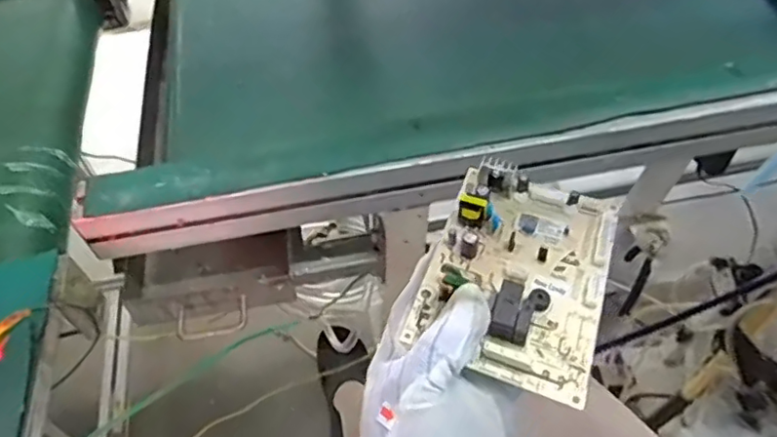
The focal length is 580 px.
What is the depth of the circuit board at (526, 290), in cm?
35.0
